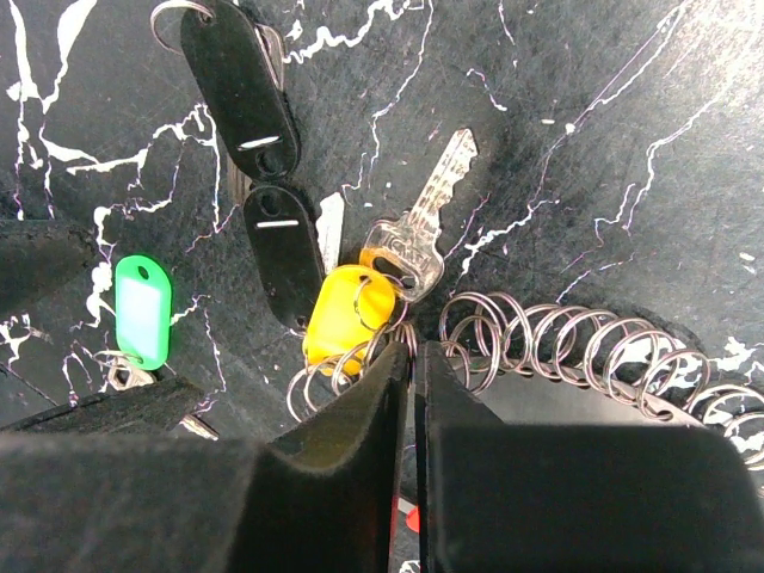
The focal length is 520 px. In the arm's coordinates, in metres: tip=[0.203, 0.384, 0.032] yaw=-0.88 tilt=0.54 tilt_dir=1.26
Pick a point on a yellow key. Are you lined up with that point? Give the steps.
Yellow key: pixel (353, 307)
Where the gripper would land: (427, 328)
Error right in the image ≈ -0.020 m
Error up in the image ≈ 0.009 m
Image right, in the arm's axes = (cos(yaw), sin(yaw)) = (cos(-0.88), sin(-0.88)) = (0.637, -0.771)
Image up, in the arm's axes = (-sin(yaw), cos(yaw)) = (0.771, 0.637)
Move = error right * image right + error up * image up = -0.020 * (0.637, -0.771) + 0.009 * (0.771, 0.637) = (-0.006, 0.021) m
Target = tip + move = (0.203, 0.384) + (-0.006, 0.021) = (0.197, 0.405) m
Distance to move = sqrt((-0.006)^2 + 0.021^2) = 0.022 m
Lined up (within 0.02 m)? 0.022 >= 0.02, so no
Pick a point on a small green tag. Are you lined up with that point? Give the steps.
Small green tag: pixel (143, 293)
Where the gripper would land: (427, 328)
Error right in the image ≈ -0.107 m
Error up in the image ≈ -0.001 m
Image right, in the arm's axes = (cos(yaw), sin(yaw)) = (cos(-0.88), sin(-0.88)) = (0.637, -0.771)
Image up, in the arm's axes = (-sin(yaw), cos(yaw)) = (0.771, 0.637)
Move = error right * image right + error up * image up = -0.107 * (0.637, -0.771) + (-0.001) * (0.771, 0.637) = (-0.069, 0.082) m
Target = tip + move = (0.203, 0.384) + (-0.069, 0.082) = (0.134, 0.466) m
Distance to move = sqrt((-0.069)^2 + 0.082^2) = 0.107 m
Lined up (within 0.02 m)? 0.107 >= 0.02, so no
